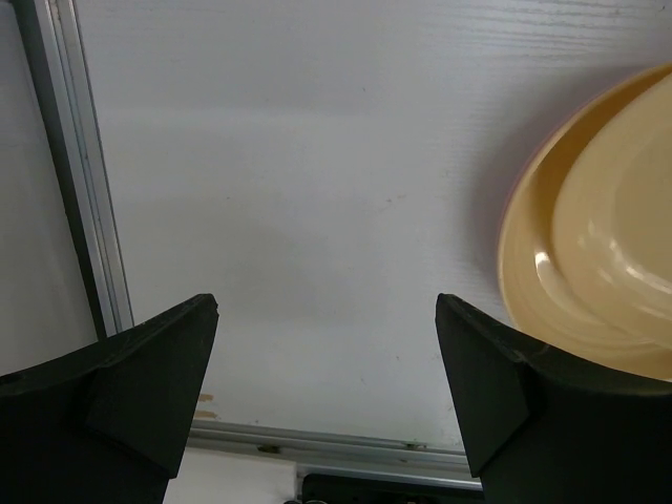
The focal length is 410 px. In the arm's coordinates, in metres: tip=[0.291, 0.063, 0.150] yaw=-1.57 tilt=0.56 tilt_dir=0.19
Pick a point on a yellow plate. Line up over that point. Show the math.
Yellow plate: at (542, 307)
Going straight down, the gripper lands at: (353, 213)
Gap right in the image ≈ 0.123 m
Gap up in the image ≈ -0.053 m
Image right, in the arm's axes = (cos(yaw), sin(yaw)) = (cos(-1.57), sin(-1.57)) = (0.001, -1.000)
Image up, in the arm's axes = (-sin(yaw), cos(yaw)) = (1.000, 0.001)
Move = gap right × image right + gap up × image up = 0.123 × (0.001, -1.000) + (-0.053) × (1.000, 0.001) = (-0.053, -0.123) m
Target = tip + move = (0.291, 0.063) + (-0.053, -0.123) = (0.238, -0.060) m
Distance to move = √((-0.053)² + (-0.123)²) = 0.134 m
Lined up before moving (within 0.02 m)? 0.134 ≥ 0.02, so no
